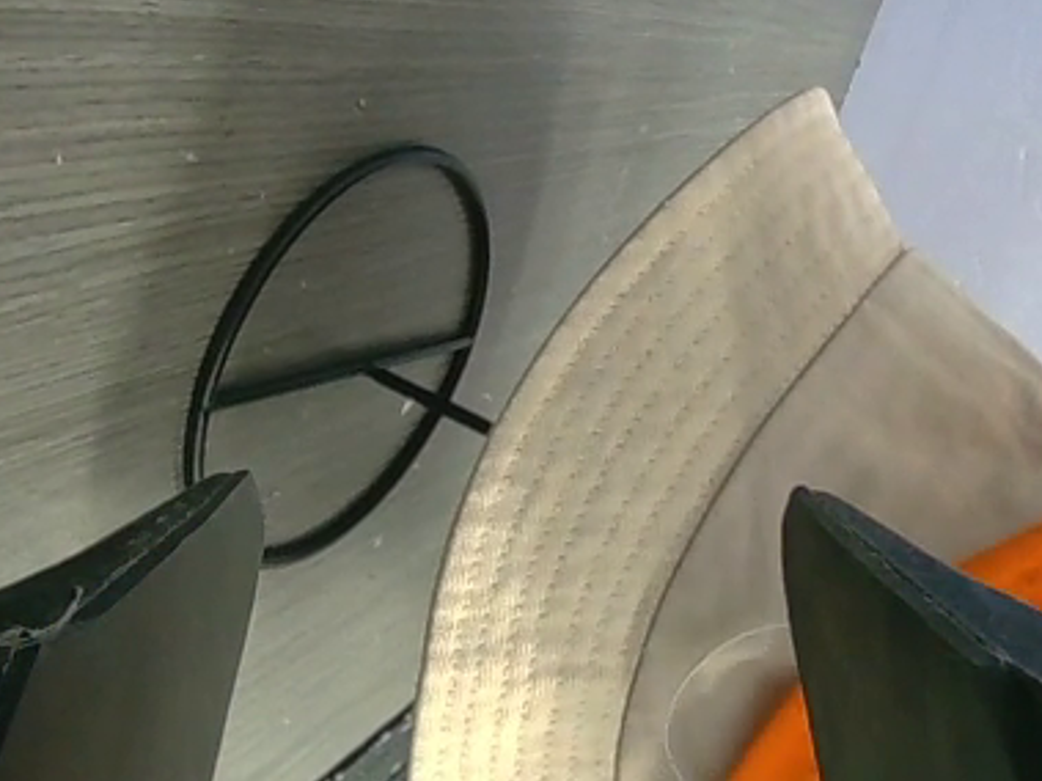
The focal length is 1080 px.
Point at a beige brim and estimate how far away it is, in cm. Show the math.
Pixel: (762, 347)
Opposite edges: (416, 724), (955, 292)
Span in pixels = √((955 − 416)² + (724 − 292)²) = 691 px
True span ≈ 16.2 cm
Distance = focal length × true span / span in pixels = 1080 × 16.2 / 691 = 25.3 cm
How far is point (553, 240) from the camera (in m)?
0.442
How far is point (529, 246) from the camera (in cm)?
42.2
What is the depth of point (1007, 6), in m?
0.761
